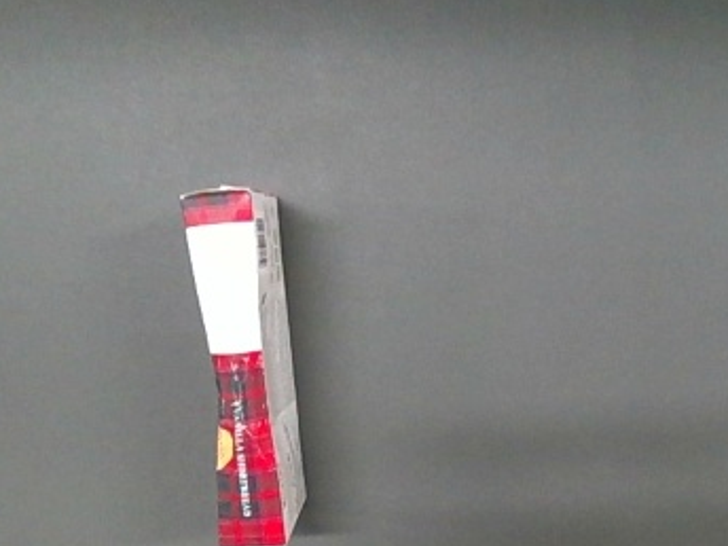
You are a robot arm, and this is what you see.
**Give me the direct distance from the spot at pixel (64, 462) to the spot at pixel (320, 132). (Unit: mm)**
about 275 millimetres

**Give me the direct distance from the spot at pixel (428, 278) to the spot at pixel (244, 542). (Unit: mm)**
about 200 millimetres

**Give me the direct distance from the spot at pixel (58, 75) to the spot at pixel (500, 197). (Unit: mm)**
about 283 millimetres

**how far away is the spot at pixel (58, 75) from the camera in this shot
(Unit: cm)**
about 53.0 centimetres

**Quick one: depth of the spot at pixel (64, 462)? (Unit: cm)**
about 54.7 centimetres

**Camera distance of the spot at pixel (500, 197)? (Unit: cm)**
about 52.1 centimetres

